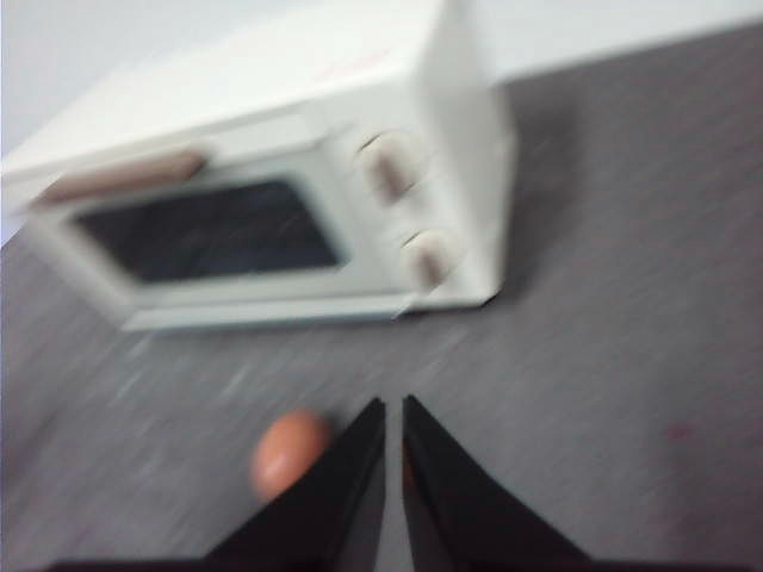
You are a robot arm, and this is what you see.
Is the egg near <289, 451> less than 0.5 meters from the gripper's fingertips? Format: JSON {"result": true}
